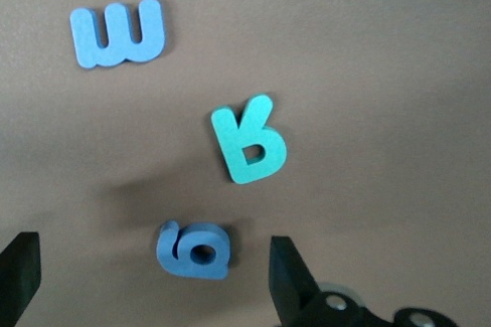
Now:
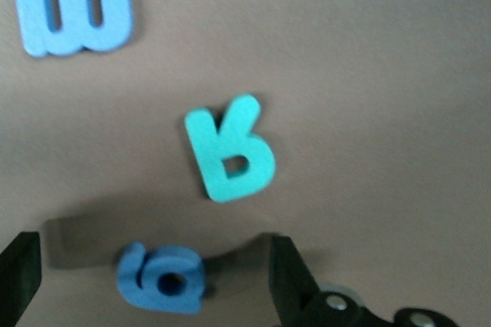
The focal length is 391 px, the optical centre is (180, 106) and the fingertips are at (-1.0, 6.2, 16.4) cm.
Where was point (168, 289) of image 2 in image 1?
[199, 259]
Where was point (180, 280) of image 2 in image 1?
[209, 251]
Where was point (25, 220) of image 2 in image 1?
[77, 204]
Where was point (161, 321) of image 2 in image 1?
[194, 287]
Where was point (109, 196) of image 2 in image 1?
[147, 182]
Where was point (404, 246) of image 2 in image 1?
[400, 218]
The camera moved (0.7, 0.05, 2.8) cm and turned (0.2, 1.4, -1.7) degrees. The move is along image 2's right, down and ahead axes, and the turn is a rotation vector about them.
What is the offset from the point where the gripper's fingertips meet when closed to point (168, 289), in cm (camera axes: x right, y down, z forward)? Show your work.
Match in image 1: (199, 259)
Lens distortion: small
Corrected for the turn = (199, 259) rotated by (-0.2, -1.4, 1.7) degrees = (185, 261)
Parallax in y = 261 - 289 = -28 px
Pixels from centre = 261 - 106 = 155 px
Depth = (focal length * move down - pixels from centre * move ahead) / parallax = (391 * 0.05 - 155 * 2.8) / (-28) = (19.55 - 434) / (-28) = -414.45 / (-28) = 14.8 cm
Right of the camera = (x - centre x) * depth / focal length = (168 - 180) * 14.8 / 391 = -0.5 cm
Down from the camera = (y - centre y) * depth / focal length = (289 - 106) * 14.8 / 391 = 6.9 cm
Offset = (right, down, depth) - fingertips = (-0.5, 6.9, 14.8) - (-1.0, 6.2, 16.4) = (0.5, 0.7, -1.6) cm
Would closing now pinch that exact spot? yes
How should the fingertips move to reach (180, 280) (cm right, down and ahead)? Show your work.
Match in image 1: (209, 251)
Lens distortion: small
Corrected for the turn = (209, 251) rotated by (-0.2, -1.4, 1.7) degrees = (195, 253)
Parallax in y = 253 - 280 = -27 px
Pixels from centre = 253 - 106 = 147 px
Depth = (focal length * move down - pixels from centre * move ahead) / parallax = (391 * 0.05 - 147 * 2.8) / (-27) = (19.55 - 411.6) / (-27) = -392.05 / (-27) = 14.5 cm
Right of the camera = (x - centre x) * depth / focal length = (180 - 180) * 14.5 / 391 = 0.0 cm
Down from the camera = (y - centre y) * depth / focal length = (280 - 106) * 14.5 / 391 = 6.5 cm
Offset = (right, down, depth) - fingertips = (0.0, 6.5, 14.5) - (-1.0, 6.2, 16.4) = (1.0, 0.3, -1.9) cm
Would closing now pinch that exact spot? yes
